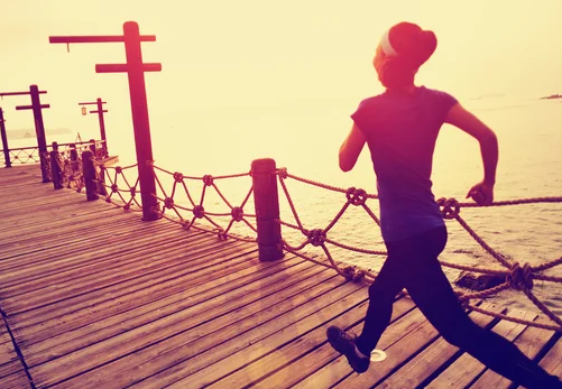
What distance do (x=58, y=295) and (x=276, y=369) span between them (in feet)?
9.31

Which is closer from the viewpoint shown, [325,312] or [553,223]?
[325,312]

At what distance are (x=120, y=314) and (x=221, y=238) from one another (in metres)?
2.26

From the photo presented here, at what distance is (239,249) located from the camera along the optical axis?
17.6 ft

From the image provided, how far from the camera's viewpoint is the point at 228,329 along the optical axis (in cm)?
336

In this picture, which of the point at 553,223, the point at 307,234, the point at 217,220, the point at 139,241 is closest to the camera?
the point at 307,234

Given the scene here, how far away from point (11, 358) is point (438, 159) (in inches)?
1787

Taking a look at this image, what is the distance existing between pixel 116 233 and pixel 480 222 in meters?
17.9

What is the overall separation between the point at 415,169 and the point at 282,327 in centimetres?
196

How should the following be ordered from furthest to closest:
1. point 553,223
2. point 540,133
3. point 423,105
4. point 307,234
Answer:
point 540,133, point 553,223, point 307,234, point 423,105

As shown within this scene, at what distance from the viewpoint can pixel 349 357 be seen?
2567 mm

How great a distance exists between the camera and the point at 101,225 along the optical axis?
23.8ft

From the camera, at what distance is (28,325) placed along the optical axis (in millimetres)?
3667

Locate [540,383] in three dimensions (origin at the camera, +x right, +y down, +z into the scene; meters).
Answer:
(1.19, 0.87, 1.86)

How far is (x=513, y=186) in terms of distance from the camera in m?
25.4

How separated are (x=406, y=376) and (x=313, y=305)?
1157 millimetres

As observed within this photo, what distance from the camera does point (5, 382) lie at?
2.86 metres

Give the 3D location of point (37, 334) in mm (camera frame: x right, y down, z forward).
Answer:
(-2172, 1250, 3493)

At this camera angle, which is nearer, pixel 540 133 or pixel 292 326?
pixel 292 326

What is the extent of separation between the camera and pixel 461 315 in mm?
1921

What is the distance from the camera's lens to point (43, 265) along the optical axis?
533 cm

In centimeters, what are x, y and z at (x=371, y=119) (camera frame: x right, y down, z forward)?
(44, -36, 190)

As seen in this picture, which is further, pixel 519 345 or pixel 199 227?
pixel 199 227
